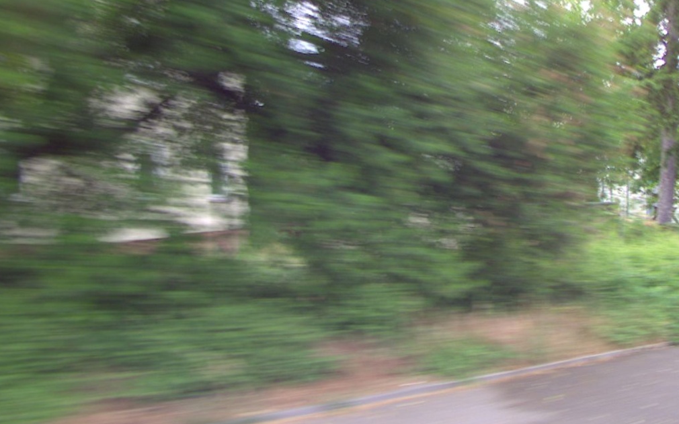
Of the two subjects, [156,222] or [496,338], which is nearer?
[156,222]

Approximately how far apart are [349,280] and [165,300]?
5.90 ft

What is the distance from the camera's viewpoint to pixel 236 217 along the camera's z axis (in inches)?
203

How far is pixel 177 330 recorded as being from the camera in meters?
4.88

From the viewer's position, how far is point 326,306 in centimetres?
617

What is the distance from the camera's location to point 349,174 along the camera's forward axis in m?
6.43

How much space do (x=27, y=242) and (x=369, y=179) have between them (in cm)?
286

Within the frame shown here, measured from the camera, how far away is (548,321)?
269 inches

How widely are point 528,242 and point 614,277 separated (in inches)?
84.6

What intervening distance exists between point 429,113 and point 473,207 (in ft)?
5.43

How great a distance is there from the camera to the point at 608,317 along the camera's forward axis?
7.37 metres

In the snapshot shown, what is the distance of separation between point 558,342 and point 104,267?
14.3 feet

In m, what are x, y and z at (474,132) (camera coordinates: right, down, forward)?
(1.33, -0.74, 6.46)

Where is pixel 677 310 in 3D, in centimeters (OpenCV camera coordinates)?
(423, 118, 803)

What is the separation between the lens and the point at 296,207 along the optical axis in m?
5.82

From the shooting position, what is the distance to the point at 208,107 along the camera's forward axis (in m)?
5.48

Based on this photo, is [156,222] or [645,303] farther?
[645,303]

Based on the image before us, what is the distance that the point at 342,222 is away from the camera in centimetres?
581

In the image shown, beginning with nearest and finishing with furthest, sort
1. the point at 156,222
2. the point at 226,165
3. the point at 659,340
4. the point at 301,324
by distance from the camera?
the point at 156,222
the point at 226,165
the point at 301,324
the point at 659,340

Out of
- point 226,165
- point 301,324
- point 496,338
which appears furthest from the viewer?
point 496,338

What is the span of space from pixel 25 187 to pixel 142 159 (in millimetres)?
816

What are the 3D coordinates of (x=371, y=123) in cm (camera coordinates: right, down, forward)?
(27, -70, 555)

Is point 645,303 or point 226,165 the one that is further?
point 645,303
